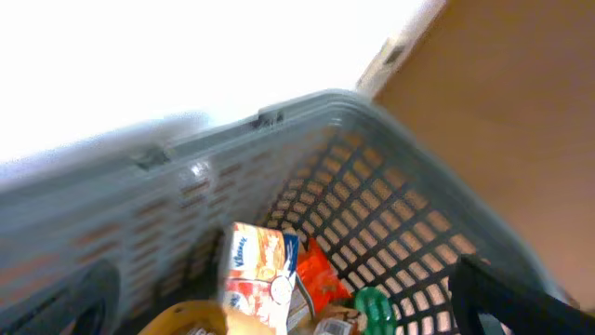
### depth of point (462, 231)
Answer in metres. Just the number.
0.330

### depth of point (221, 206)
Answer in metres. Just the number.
0.301

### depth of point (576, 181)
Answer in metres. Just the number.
0.724

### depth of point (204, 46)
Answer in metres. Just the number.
0.325

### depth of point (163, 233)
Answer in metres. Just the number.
0.253

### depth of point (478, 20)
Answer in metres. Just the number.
0.742

